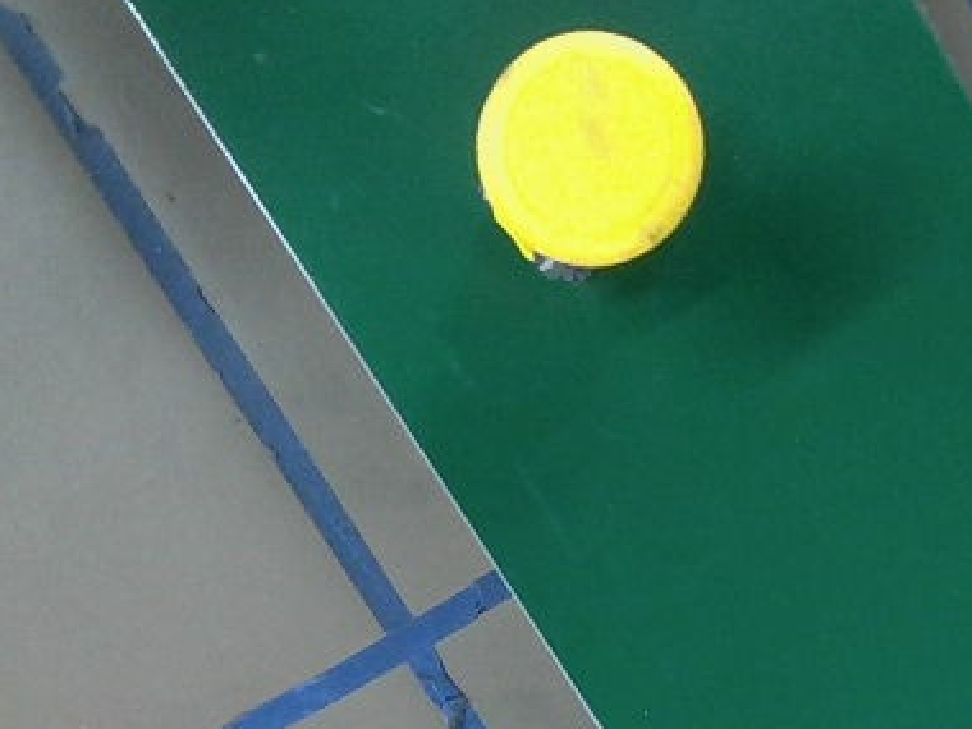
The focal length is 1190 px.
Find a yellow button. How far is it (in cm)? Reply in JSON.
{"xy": [587, 126], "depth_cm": 20.6}
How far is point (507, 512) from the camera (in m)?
0.282
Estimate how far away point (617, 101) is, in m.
0.205
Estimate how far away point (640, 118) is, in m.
0.206
